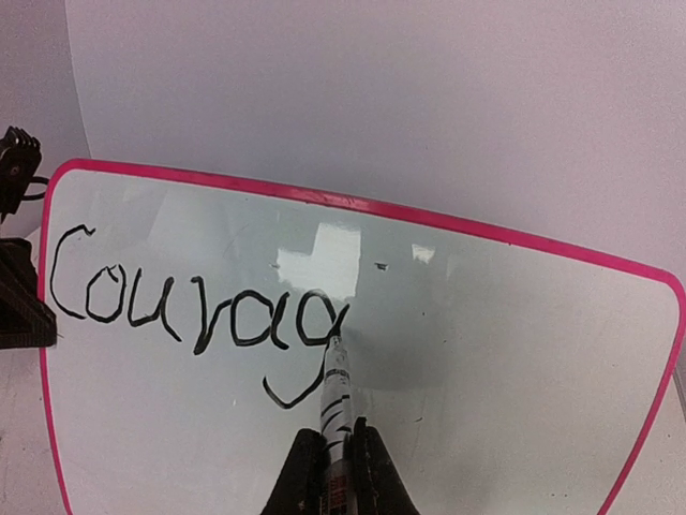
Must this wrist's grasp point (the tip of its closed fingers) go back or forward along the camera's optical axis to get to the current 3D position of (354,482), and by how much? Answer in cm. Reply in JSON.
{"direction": "back", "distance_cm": 2.1}

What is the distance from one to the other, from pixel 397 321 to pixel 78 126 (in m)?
0.813

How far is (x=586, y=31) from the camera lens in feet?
0.940

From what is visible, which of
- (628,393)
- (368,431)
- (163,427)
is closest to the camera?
(368,431)

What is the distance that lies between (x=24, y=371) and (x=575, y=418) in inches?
20.83

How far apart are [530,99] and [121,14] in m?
0.633

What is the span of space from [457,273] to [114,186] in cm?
15.9

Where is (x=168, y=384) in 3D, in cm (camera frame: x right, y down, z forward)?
(-7.8, 5.9, 15.6)

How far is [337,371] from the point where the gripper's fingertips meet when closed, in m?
0.046

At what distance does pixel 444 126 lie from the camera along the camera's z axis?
0.420 m

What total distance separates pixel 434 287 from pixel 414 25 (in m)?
0.360

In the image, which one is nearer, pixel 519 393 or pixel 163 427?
pixel 519 393

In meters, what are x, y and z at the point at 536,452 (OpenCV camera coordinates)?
(0.091, 0.087, 0.134)

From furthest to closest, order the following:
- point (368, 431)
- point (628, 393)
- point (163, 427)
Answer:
point (163, 427)
point (628, 393)
point (368, 431)

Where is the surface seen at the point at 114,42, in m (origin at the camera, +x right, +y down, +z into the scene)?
(-0.387, -0.379, 0.491)

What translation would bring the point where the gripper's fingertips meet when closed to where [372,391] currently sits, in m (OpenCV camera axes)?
(0.013, 0.002, 0.049)

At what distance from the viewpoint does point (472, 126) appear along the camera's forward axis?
1.335 ft

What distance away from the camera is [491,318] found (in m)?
0.134

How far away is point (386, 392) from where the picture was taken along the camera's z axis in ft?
0.465

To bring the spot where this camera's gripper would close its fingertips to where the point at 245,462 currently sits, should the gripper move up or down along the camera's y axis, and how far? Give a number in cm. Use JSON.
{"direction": "down", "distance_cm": 4.5}

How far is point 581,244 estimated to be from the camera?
0.433 meters

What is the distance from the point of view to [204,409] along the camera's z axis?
0.154 meters

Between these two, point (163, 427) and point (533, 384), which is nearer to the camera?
point (533, 384)

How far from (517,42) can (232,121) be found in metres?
0.407

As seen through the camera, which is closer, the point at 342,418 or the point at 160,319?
the point at 342,418

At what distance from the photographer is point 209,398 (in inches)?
6.03

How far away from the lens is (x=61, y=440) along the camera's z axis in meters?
0.174
